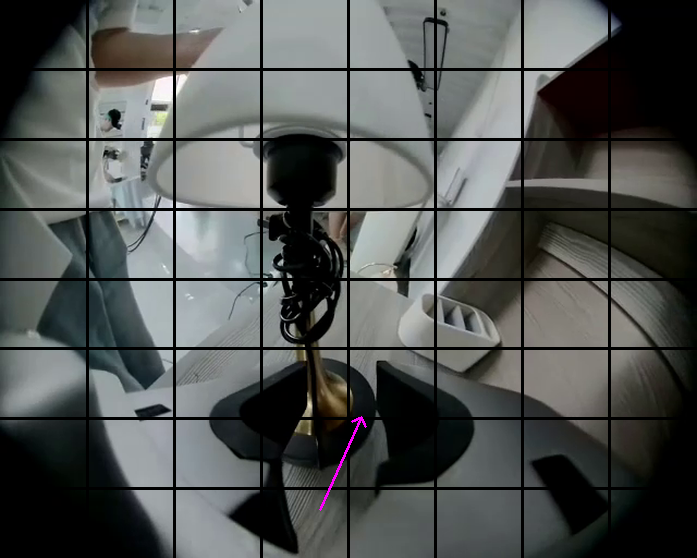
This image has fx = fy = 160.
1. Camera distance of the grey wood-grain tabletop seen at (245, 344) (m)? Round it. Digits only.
0.21
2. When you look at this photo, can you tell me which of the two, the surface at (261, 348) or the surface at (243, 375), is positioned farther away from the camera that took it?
surface at (261, 348)
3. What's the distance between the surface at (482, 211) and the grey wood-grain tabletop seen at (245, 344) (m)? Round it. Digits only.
0.83
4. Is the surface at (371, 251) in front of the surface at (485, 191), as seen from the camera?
no
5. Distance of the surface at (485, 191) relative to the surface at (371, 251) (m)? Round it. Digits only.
0.71
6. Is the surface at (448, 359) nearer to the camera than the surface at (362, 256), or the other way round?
surface at (448, 359)
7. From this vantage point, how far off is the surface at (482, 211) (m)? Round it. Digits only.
0.51
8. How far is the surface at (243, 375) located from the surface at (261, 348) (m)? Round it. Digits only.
0.05
